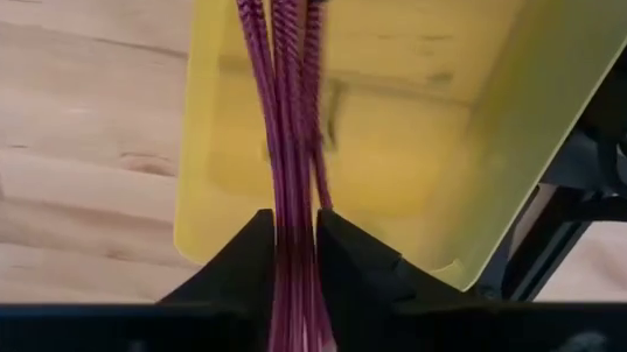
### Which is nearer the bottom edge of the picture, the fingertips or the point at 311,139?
The fingertips are nearer the bottom of the picture than the point at 311,139.

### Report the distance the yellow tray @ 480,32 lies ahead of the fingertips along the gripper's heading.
Roughly 6in ahead of the tips.

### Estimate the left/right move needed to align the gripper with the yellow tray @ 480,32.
Something like 5in to the right.

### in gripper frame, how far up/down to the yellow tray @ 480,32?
It's 2in up.

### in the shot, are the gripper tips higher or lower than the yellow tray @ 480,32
In the shot, the gripper tips appear lower than the yellow tray @ 480,32.

